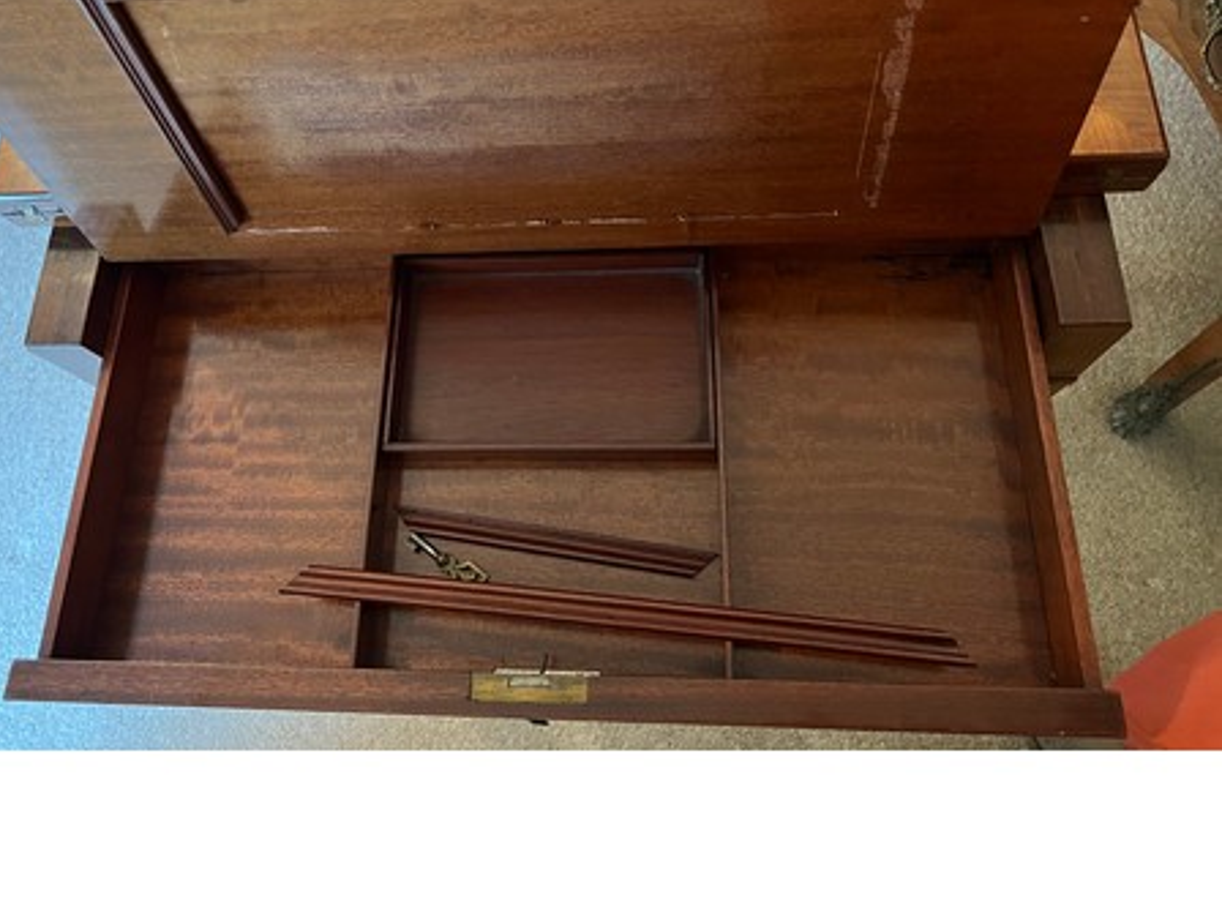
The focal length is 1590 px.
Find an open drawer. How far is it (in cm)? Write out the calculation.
Pixel: (721, 473)
Endpoints: (83, 489), (1065, 498)
Size in the image = √((1065 - 83)² + (498 - 489)²) = 982 px
True size ≈ 76.8 cm
Depth = focal length · true size / size in the image = 1590 · 76.8 / 982 = 124.4 cm
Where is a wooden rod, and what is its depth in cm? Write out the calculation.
Pixel: (636, 615)
Endpoints: (282, 588), (969, 659)
Size in the image = √((969 - 282)² + (659 - 588)²) = 691 px
True size ≈ 50.0 cm
Depth = focal length · true size / size in the image = 1590 · 50.0 / 691 = 115.1 cm
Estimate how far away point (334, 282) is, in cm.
132.7
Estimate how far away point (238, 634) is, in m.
1.22
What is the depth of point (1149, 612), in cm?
159.5
